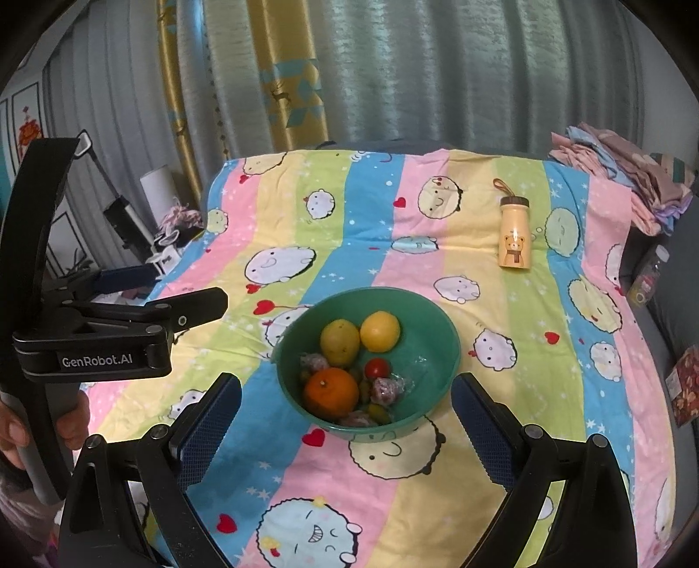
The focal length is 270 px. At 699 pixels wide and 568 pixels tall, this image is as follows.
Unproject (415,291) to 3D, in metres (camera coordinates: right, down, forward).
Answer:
(0.115, -0.012, 0.441)

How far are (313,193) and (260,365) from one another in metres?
0.422

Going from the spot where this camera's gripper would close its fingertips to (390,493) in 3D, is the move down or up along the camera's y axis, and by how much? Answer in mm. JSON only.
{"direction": "down", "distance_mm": 163}

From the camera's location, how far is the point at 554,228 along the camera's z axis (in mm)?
441

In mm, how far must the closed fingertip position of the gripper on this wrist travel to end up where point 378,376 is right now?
201

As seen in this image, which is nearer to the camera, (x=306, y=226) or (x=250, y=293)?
(x=250, y=293)

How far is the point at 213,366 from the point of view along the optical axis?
387mm

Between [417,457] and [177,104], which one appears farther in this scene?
[177,104]

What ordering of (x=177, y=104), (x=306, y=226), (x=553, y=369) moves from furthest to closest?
(x=177, y=104), (x=306, y=226), (x=553, y=369)

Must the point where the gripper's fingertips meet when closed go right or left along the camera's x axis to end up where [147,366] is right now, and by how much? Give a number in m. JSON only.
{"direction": "left", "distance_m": 0.077}

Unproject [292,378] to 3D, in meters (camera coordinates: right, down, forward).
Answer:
(-0.066, 0.097, 0.313)

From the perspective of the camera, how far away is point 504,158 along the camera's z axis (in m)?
0.460

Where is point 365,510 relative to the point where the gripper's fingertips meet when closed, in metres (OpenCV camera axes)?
(0.017, 0.178, 0.080)

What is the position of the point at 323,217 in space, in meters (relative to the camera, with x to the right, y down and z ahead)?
(-0.058, -0.194, 0.626)

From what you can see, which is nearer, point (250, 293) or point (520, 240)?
point (520, 240)

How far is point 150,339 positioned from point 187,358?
396mm

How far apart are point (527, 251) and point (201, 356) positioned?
61.9 cm

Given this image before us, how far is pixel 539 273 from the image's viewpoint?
44.6 centimetres

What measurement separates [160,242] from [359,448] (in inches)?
33.88

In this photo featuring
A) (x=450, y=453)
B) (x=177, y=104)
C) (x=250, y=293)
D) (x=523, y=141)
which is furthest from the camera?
(x=177, y=104)

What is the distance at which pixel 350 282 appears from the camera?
499mm

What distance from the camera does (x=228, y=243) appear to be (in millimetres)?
685

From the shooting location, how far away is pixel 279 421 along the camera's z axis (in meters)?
0.308

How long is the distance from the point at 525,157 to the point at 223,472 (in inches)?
32.15

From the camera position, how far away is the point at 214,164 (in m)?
0.976

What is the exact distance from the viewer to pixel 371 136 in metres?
0.846

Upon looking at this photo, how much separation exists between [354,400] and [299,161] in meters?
0.577
